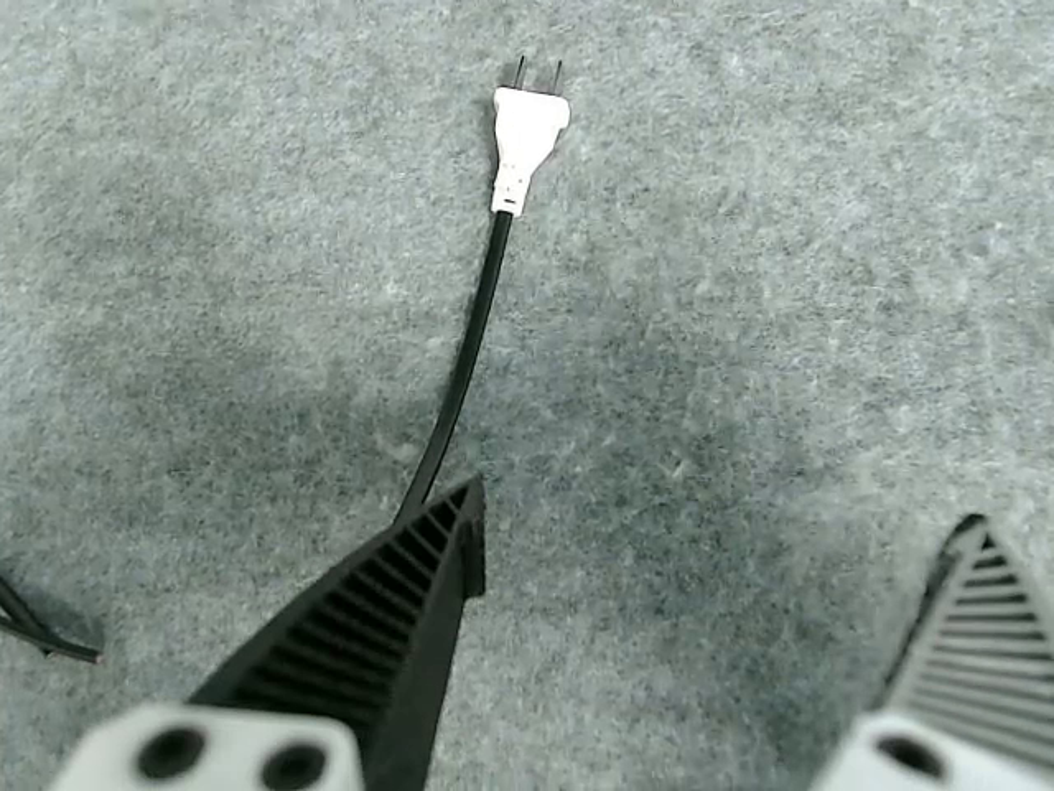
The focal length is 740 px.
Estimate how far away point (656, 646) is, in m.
0.20
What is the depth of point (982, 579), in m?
0.10
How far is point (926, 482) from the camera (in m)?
0.20
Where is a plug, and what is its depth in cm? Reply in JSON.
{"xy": [532, 119], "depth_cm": 23.6}
